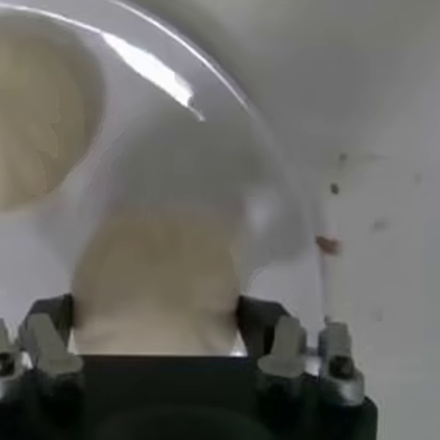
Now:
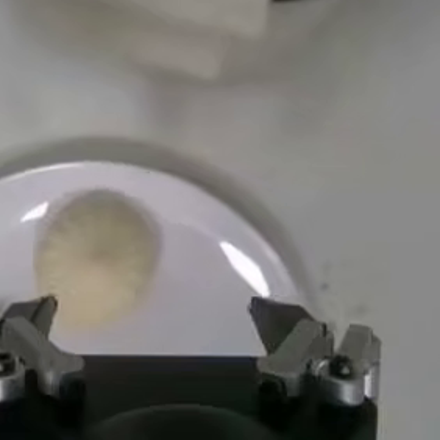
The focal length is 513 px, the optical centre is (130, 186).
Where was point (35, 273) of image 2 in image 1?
out of view
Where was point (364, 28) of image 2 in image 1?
out of view
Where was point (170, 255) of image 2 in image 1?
[95, 112]
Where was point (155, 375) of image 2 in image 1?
on the gripper
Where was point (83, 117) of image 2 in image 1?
out of view
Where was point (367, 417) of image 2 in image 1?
on the gripper
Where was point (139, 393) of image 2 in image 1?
on the gripper
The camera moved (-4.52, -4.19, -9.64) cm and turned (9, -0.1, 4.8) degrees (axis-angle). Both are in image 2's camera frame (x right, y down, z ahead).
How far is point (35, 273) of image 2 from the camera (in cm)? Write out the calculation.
Match in image 1: out of view, so can't triangulate
Depth ~ 34.0 cm
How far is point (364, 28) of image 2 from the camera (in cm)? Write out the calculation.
Match in image 1: out of view, so can't triangulate
Depth ~ 38.8 cm
